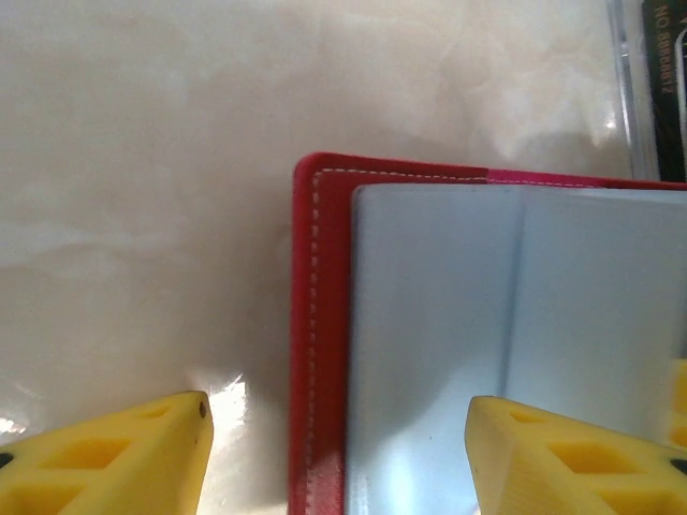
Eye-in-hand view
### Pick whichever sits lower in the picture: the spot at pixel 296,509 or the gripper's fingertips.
The spot at pixel 296,509 is lower in the picture.

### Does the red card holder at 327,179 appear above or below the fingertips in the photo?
In the photo, the red card holder at 327,179 is above the fingertips.

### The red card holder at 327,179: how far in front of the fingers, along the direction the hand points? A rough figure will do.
Something like 2 cm.

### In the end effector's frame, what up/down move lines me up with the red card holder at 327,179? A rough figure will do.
Go 5 cm up.

